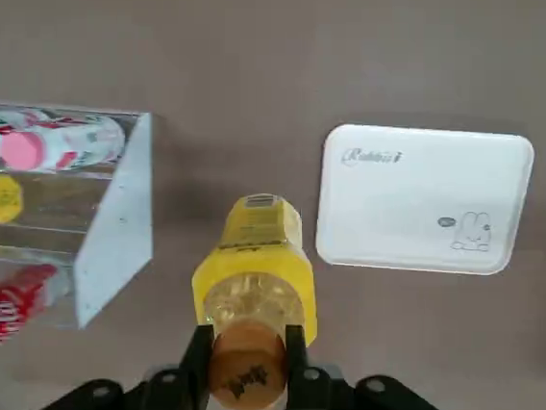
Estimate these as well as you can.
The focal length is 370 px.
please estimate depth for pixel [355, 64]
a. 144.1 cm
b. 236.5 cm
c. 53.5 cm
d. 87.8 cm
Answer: c
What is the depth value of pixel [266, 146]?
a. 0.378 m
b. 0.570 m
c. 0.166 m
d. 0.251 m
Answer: b
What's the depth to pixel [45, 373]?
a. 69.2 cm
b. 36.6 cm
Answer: a
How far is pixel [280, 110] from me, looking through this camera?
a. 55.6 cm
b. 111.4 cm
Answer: a
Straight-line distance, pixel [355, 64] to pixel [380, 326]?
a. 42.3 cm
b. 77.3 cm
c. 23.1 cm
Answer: a
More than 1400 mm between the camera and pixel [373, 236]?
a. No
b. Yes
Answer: a
